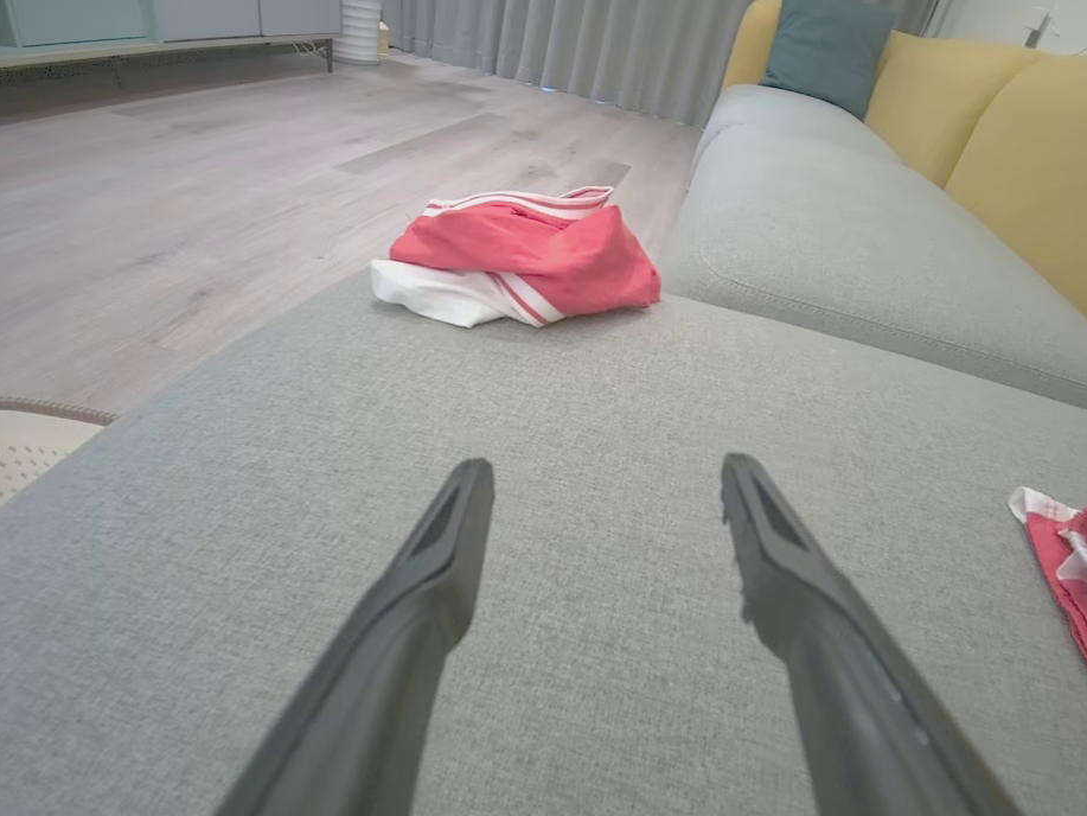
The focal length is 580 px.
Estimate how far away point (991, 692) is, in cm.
21.1
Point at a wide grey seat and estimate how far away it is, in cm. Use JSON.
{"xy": [80, 663], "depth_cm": 17.3}
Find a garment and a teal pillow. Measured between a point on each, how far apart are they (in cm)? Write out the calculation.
Garment: pixel (534, 257), depth ≈ 35.2 cm
Teal pillow: pixel (833, 29), depth ≈ 228.4 cm
Offset across the image ≈ 178.4 cm
Depth offset = 228.4 − 35.2 = 193.2 cm
Total distance = √(offset across the image² + depth offset²) = √(178.4² + 193.2²) = 263.0 cm
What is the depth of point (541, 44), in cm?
333.0
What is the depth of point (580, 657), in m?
0.198
